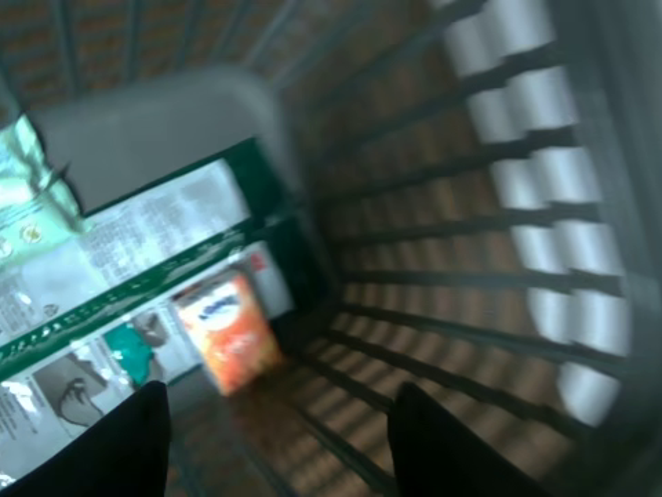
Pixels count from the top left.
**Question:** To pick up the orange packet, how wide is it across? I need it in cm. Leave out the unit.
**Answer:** 5.2

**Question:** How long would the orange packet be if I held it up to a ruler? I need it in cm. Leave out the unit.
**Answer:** 7.5

